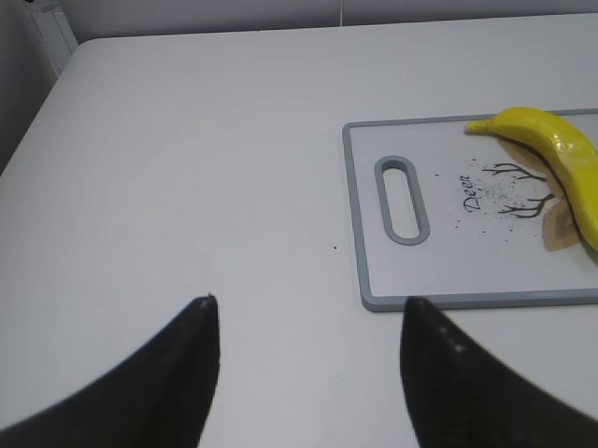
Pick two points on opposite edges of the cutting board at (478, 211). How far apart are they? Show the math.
Physical span ≈ 19.2 cm
Opposite edges: (352, 217), (567, 208)
Apparent span = √((567 − 352)² + (217 − 208)²) = 215 px
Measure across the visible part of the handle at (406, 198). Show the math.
Physical span ≈ 4.0 cm
Opposite edges: (380, 205), (421, 195)
Apparent span = √((421 − 380)² + (205 − 195)²) = 42 px
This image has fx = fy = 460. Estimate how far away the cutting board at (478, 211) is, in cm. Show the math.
Distance from the camera = focal length × physical span / apparent span = 460 × 19.2 / 215 = 41.1 cm
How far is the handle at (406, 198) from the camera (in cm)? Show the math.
Distance from the camera = focal length × physical span / apparent span = 460 × 4.0 / 42 = 43.8 cm
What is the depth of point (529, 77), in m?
0.550
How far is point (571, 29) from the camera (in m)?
0.612
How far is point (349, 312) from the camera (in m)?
0.366
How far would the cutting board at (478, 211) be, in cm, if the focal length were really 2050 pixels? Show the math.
Distance from the camera = focal length × physical span / apparent span = 2050 × 19.2 / 215 = 183.1 cm
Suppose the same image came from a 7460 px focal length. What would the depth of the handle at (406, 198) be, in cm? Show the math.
Distance from the camera = focal length × physical span / apparent span = 7460 × 4.0 / 42 = 710.5 cm
